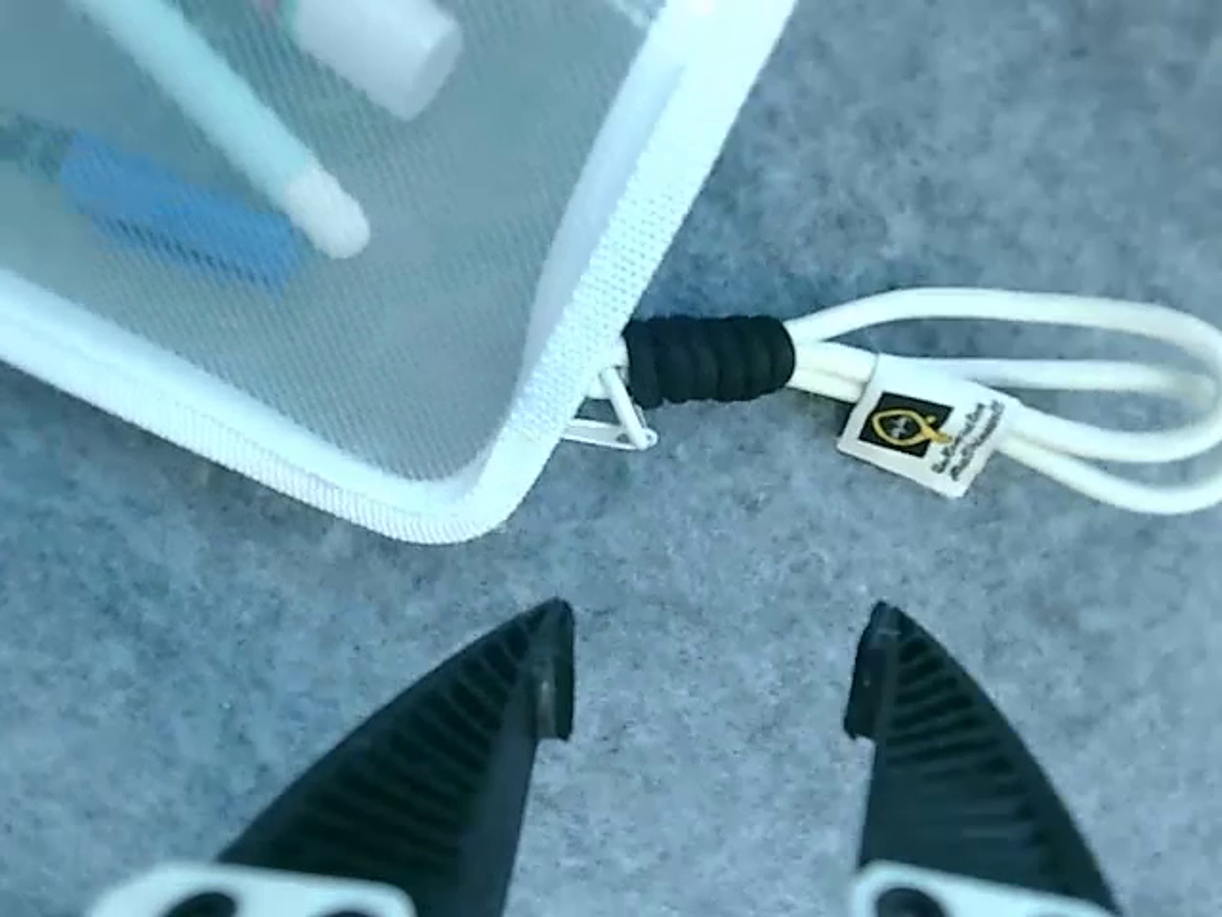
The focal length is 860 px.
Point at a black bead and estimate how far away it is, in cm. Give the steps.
Location: (707, 358)
Edge pixels: (629, 364), (794, 351)
Span in pixels = sqrt((794 - 629)^2 + (364 - 351)^2) = 166 px
Actual span: about 3.4 cm
Depth = focal length * actual span / span in pixels = 860 * 3.4 / 166 = 17.6 cm
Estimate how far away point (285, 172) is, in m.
0.164
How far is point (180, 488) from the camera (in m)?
0.177
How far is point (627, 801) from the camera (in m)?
0.203
